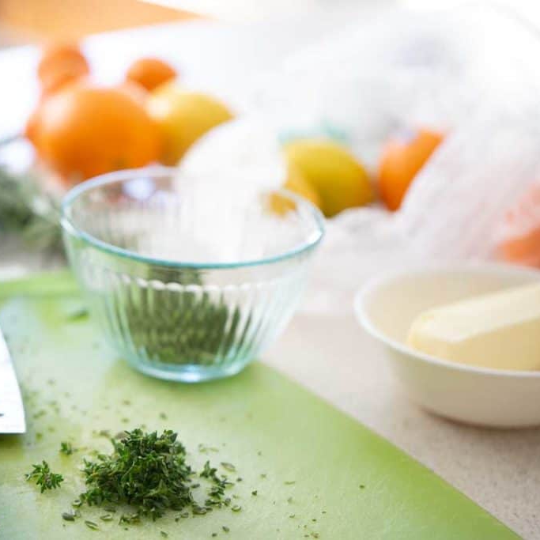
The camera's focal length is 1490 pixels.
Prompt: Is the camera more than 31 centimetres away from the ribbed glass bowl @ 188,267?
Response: yes

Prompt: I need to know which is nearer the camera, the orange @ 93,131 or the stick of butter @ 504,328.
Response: The stick of butter is nearer the lens.

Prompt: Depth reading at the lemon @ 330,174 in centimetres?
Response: 87.6 centimetres from the camera.

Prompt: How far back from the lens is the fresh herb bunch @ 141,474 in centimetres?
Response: It's roughly 63.4 centimetres from the lens.

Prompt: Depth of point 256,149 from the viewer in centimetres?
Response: About 86.7 centimetres from the camera.

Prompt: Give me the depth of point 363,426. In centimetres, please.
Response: I'd estimate 69.8 centimetres.

